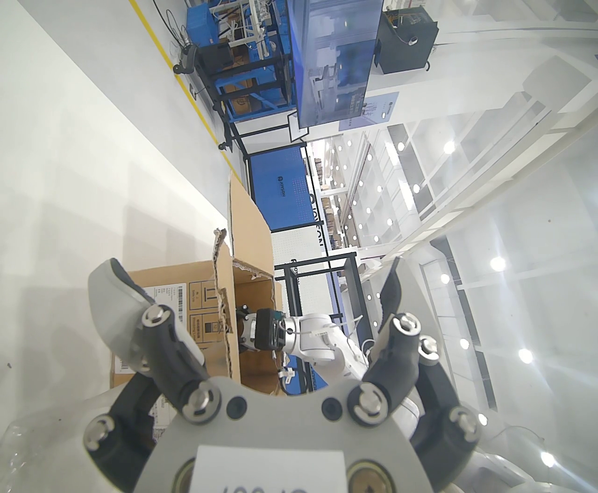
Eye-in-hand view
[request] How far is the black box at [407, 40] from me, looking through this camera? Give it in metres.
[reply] Roughly 2.665 metres.
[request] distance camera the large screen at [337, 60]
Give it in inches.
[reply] About 84.0 inches from the camera.
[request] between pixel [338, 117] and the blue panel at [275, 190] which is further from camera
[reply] The blue panel at [275, 190] is further.
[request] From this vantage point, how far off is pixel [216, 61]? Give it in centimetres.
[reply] Approximately 208.0 centimetres.
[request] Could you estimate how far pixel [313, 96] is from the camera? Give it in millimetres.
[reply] Its depth is about 2453 millimetres.
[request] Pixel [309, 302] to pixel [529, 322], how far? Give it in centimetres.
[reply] It's about 440.5 centimetres.
